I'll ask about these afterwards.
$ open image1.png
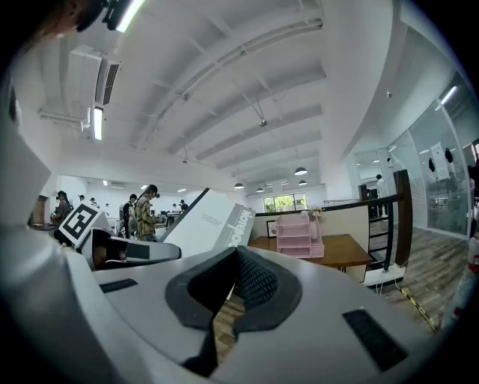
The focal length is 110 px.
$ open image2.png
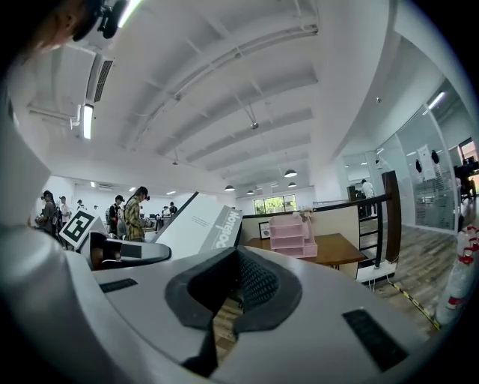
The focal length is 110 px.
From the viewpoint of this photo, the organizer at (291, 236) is 0.69 meters away.
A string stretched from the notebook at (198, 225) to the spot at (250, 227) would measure 1.24 meters.
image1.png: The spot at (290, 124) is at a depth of 3.13 meters.
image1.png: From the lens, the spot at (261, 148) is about 4.89 meters away.
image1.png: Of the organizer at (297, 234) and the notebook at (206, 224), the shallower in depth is the notebook.
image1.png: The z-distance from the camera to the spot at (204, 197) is 0.26 meters.
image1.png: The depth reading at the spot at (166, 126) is 2.71 meters.
